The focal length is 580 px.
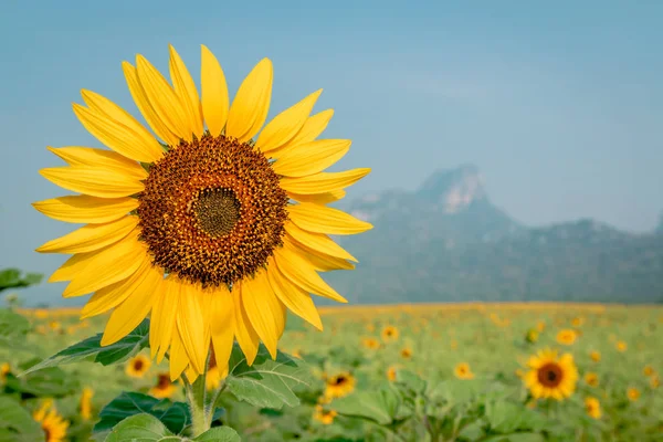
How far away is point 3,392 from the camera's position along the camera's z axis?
365 centimetres

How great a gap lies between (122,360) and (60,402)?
3891mm

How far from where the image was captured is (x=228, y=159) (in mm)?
2047

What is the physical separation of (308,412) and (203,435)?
10.8ft

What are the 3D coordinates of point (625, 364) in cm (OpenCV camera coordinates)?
(709, 344, 1404)

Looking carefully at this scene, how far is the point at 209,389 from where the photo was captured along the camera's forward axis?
5789 millimetres

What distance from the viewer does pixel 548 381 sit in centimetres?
720

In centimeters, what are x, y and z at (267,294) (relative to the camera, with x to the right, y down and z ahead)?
(-23, 26, 208)

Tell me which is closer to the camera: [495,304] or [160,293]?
[160,293]

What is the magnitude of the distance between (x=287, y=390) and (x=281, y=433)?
7.89 ft

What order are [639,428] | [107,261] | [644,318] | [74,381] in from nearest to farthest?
[107,261], [74,381], [639,428], [644,318]

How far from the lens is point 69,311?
34156mm

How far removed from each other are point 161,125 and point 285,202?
50 centimetres

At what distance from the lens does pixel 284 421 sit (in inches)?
166

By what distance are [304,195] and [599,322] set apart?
25.5 m

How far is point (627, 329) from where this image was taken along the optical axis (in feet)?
70.5

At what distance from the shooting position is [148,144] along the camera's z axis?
1.98 meters

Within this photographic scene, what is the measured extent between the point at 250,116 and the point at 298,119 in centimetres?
17

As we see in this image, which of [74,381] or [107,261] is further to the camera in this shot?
[74,381]

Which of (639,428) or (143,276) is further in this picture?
(639,428)

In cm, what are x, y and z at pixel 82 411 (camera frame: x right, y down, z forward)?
(-223, 170, 521)

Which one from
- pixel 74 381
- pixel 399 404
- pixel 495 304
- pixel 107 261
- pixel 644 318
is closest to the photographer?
pixel 107 261

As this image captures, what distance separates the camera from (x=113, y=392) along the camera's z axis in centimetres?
470
